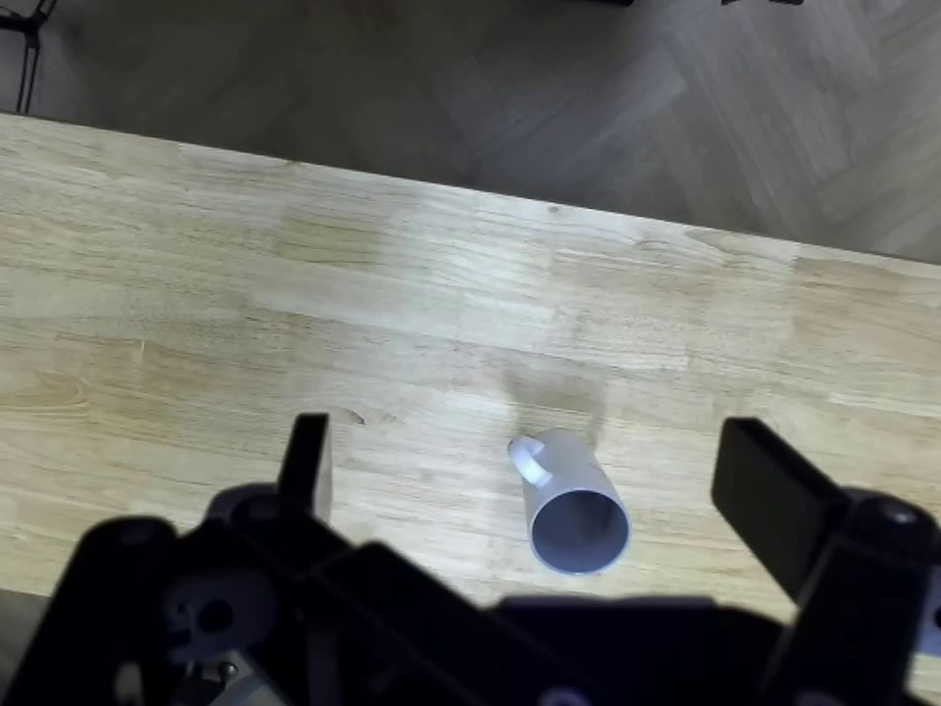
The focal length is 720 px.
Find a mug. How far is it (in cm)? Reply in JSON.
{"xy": [559, 470], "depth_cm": 61.4}
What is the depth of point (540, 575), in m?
0.761
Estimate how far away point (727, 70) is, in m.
1.212
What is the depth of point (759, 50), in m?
1.199
